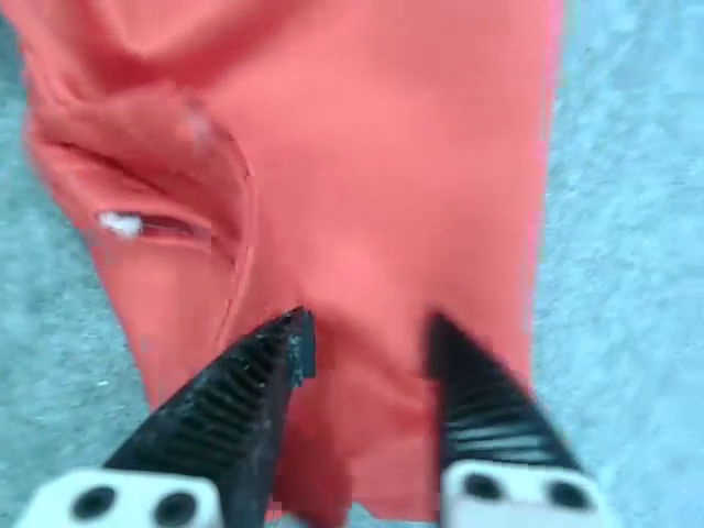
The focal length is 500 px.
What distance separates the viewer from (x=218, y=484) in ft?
0.259

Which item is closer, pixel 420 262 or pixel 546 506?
pixel 546 506

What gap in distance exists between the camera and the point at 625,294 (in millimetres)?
195

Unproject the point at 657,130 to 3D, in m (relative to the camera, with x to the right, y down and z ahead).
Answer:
(0.107, -0.043, 0.172)

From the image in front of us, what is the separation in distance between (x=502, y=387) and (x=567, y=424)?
140mm

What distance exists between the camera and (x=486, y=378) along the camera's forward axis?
10.3 cm

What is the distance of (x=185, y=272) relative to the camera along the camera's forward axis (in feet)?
0.467

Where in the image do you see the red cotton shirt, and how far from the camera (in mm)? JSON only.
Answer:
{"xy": [375, 142], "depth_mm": 150}

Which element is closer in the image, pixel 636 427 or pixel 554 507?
pixel 554 507

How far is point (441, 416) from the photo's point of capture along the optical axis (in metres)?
0.093

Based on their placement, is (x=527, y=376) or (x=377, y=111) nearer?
(x=377, y=111)

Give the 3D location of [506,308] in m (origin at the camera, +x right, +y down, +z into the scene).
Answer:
(0.056, 0.018, 0.175)

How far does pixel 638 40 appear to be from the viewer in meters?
0.159

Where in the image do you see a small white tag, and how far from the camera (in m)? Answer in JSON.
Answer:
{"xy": [119, 223], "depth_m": 0.129}

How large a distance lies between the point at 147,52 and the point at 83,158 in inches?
1.22

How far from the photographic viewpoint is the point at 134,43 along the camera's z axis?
0.398 ft

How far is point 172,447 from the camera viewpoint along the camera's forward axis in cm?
8.5

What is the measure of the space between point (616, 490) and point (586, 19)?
21.3cm

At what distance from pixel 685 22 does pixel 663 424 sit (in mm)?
172
